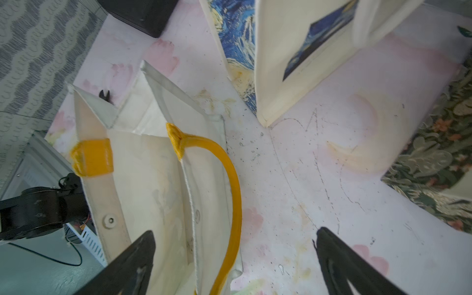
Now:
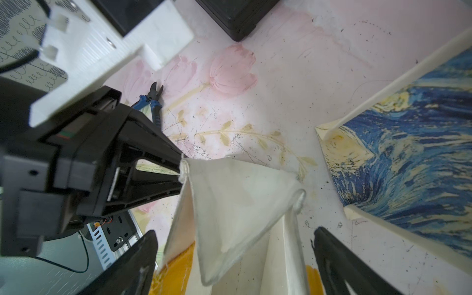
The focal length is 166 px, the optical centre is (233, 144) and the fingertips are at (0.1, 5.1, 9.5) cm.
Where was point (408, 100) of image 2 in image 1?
[218, 13]
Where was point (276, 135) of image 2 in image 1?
[203, 92]
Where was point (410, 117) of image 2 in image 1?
[228, 23]
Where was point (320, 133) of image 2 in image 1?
[230, 78]
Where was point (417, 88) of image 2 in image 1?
[212, 3]
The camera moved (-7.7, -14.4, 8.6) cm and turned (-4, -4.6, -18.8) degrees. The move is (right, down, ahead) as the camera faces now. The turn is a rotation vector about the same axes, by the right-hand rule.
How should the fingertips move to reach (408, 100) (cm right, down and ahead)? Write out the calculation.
In image 1: (218, 13)
Lens distortion: small
With the camera's turn undone = (218, 13) rotated by (4, 4.6, 18.8) degrees = (278, -3)
Disparity in x = 278 - 408 = -130 px
Pixels from centre = 278 - 233 = 45 px
Depth = (focal length × move right - pixels from centre × move ahead) / disparity = (166 × (-7.7) - 45 × 8.6) / (-130) = (-1278.2 - 387) / (-130) = -1665.2 / (-130) = 12.8 cm
Right of the camera ≈ 13.6 cm
Down from the camera ≈ -3.1 cm
Offset = (right, down, depth) - fingertips = (13.6, -3.1, 12.8) - (0.1, 5.1, 9.5) = (13.5, -8.2, 3.3) cm
Would the fingertips close on that exact spot? no
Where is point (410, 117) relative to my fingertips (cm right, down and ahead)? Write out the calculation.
In image 1: (228, 23)
Lens distortion: small
With the camera's turn undone = (228, 23) rotated by (4, 4.6, 18.8) degrees = (285, 11)
Disparity in x = 285 - 410 = -125 px
Pixels from centre = 285 - 233 = 52 px
Depth = (focal length × move right - pixels from centre × move ahead) / disparity = (166 × (-7.7) - 52 × 8.6) / (-125) = (-1278.2 - 447.2) / (-125) = -1725.4 / (-125) = 13.8 cm
Right of the camera ≈ 14.8 cm
Down from the camera ≈ -2.1 cm
Offset = (right, down, depth) - fingertips = (14.8, -2.1, 13.8) - (0.1, 5.1, 9.5) = (14.7, -7.2, 4.3) cm
Would the fingertips close on that exact spot? no
